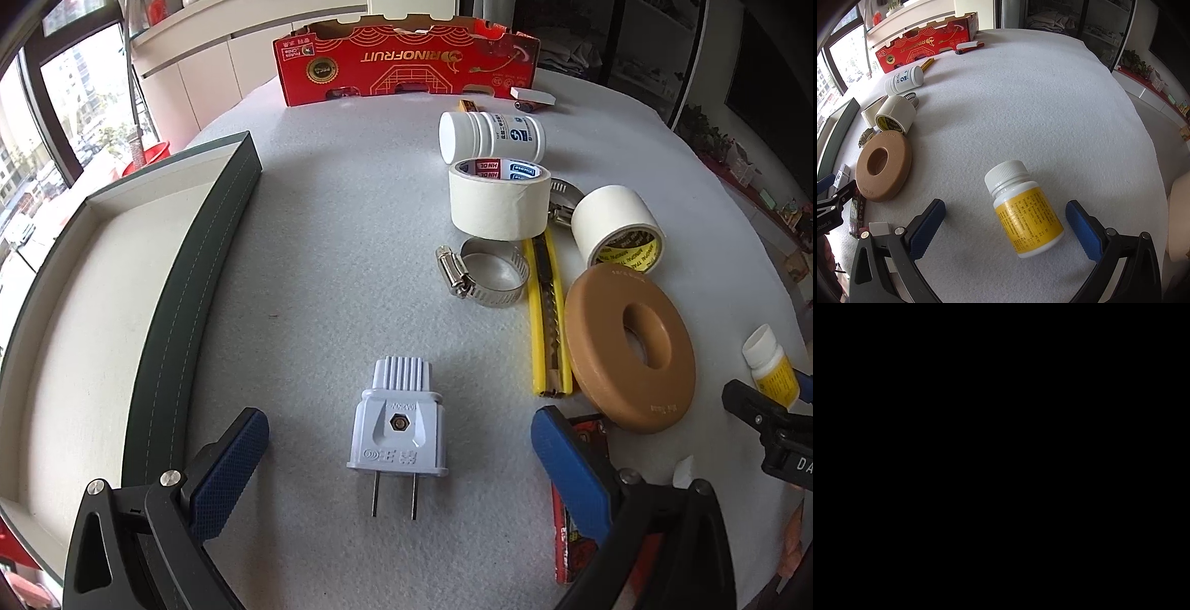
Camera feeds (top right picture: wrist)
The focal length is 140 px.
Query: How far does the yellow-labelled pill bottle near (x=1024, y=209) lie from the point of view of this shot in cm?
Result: 7.6
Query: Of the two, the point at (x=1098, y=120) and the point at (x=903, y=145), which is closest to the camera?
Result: point at (x=903, y=145)
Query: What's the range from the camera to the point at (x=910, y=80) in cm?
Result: 16.7
